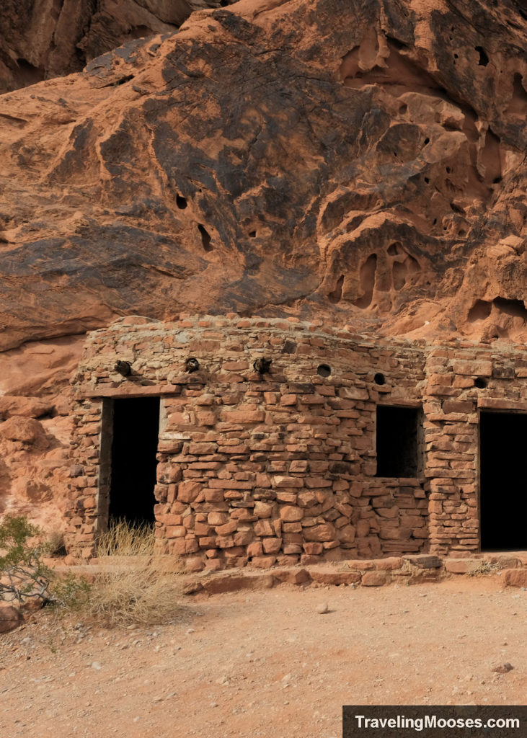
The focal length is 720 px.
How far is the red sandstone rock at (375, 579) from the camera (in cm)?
867.2
